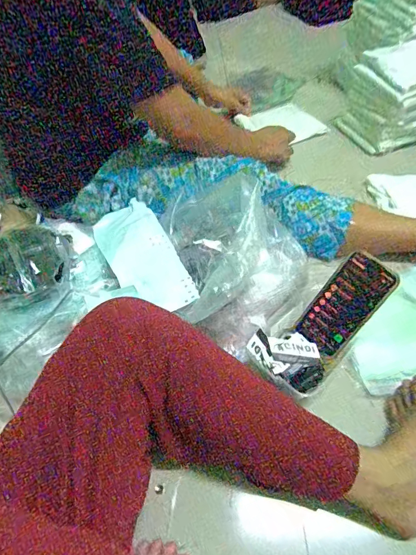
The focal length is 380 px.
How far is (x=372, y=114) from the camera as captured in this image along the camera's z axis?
0.90 metres

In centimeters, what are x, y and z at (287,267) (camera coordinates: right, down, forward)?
(12.9, -1.4, 63.0)

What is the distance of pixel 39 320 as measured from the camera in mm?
509

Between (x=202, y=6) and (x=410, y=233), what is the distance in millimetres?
1338

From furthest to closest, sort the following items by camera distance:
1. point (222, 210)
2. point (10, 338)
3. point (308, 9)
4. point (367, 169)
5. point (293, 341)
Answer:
point (308, 9) → point (367, 169) → point (222, 210) → point (293, 341) → point (10, 338)

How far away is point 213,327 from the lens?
22.70 inches

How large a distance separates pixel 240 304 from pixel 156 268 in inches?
5.58

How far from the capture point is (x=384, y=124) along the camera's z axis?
2.852ft

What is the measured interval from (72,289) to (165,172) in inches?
11.52

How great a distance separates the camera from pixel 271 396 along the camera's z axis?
0.47 meters

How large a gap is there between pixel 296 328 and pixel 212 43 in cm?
121.1

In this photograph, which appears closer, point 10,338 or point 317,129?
point 10,338

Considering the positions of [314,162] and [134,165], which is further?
[314,162]

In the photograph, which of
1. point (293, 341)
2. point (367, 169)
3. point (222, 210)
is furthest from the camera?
point (367, 169)

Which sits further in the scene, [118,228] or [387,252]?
[387,252]

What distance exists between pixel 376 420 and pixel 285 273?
0.26 meters

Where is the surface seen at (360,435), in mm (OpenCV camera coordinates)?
(222, 232, 551)

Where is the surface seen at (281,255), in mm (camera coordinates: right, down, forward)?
(119, -33, 627)

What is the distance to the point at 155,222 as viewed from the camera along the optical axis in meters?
0.61

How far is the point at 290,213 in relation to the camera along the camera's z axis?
2.294 feet

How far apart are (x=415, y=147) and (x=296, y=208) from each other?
42.5 cm

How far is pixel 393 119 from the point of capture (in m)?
0.86

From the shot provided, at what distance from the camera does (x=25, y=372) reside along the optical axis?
0.49 meters
